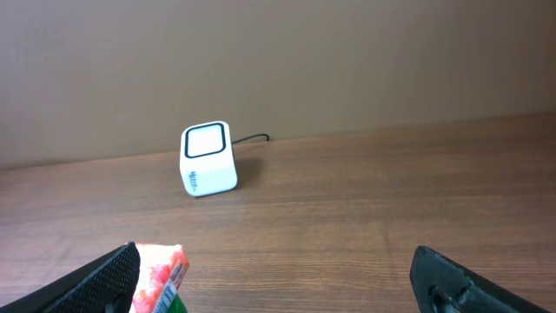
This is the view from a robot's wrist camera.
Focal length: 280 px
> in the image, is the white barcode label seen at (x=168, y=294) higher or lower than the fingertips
lower
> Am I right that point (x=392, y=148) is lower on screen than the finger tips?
no
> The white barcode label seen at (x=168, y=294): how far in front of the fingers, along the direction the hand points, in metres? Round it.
around 0.06 metres
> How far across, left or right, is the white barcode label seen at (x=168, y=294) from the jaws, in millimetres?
73 millimetres to the left
